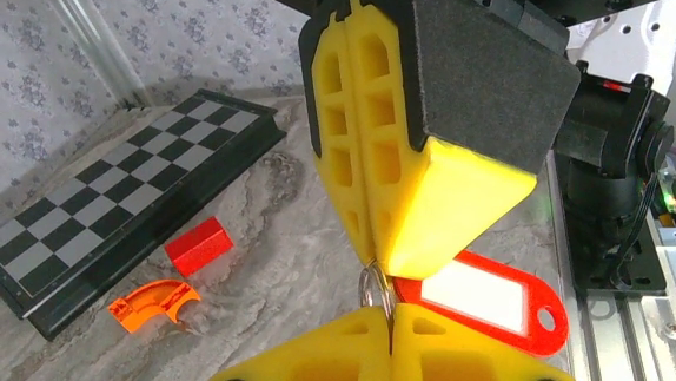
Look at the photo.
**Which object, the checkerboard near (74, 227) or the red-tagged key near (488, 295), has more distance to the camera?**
The checkerboard.

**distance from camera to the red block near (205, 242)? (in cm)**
48.1 cm.

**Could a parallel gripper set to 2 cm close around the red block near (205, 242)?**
No.

